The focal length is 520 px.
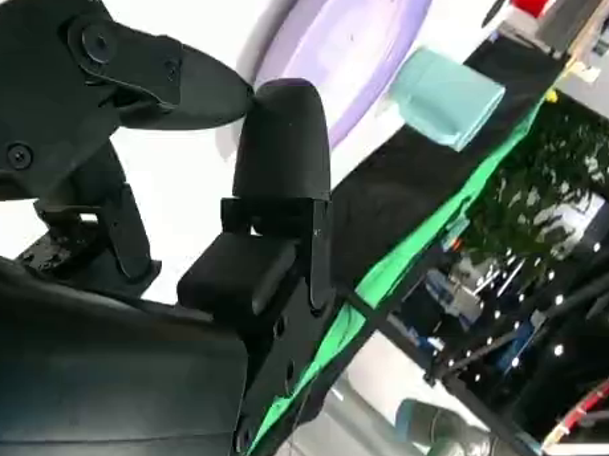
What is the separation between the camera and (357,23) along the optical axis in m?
0.367

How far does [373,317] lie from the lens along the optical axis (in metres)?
0.925

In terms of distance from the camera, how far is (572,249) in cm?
490.0

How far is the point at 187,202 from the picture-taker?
0.350 m

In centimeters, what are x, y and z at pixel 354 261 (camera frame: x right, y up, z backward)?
(9.1, -6.2, -96.8)

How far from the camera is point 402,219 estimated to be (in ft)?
3.275

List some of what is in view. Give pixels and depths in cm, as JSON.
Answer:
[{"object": "plate", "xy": [350, 21], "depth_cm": 35.6}, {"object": "mug", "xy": [443, 94], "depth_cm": 52.3}]

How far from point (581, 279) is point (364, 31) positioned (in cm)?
528.0

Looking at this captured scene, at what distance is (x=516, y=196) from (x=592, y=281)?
1.300 meters

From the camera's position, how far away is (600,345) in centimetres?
490.5

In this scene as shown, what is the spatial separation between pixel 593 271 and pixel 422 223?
4647 mm

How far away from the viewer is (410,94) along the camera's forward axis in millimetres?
536

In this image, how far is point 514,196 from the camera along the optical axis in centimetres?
435.1

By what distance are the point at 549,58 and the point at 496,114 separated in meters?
0.194

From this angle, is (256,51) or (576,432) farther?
(576,432)

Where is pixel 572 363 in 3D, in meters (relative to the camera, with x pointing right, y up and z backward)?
(2.443, -1.247, -4.987)

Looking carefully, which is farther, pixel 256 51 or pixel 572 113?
pixel 572 113

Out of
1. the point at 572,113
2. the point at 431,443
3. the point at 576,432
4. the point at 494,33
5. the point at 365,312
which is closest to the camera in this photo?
the point at 365,312
